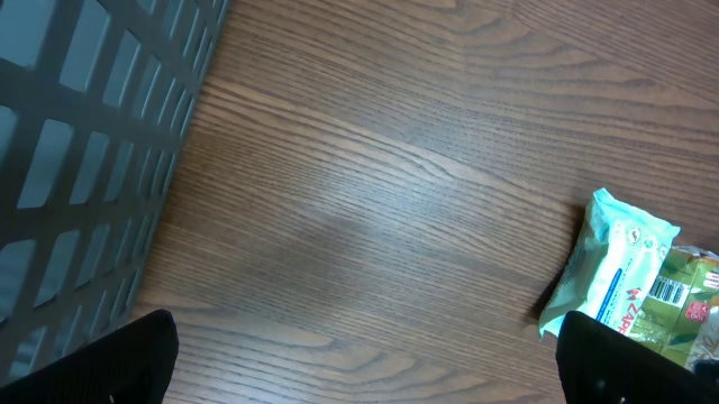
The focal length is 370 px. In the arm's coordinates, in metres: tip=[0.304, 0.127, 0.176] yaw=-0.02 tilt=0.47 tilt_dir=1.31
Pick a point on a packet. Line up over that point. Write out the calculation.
Packet: at (622, 246)
Going straight down, the gripper lands at: (330, 245)
Error right in the picture ≈ 0.219 m
Error up in the picture ≈ 0.003 m
Picture right, in the arm's axes = (cos(yaw), sin(yaw)) = (cos(-0.02), sin(-0.02)) = (1.000, -0.020)
Picture up, in the arm's axes = (-sin(yaw), cos(yaw)) = (0.020, 1.000)
Move = error right × picture right + error up × picture up = 0.219 × (1.000, -0.020) + 0.003 × (0.020, 1.000) = (0.219, -0.001) m
Target = tip + move = (0.304, 0.127) + (0.219, -0.001) = (0.523, 0.126) m
Length of the move = √(0.219² + (-0.001)²) = 0.219 m
Lined up to begin with (within 0.02 m)? 0.219 ≥ 0.02, so no
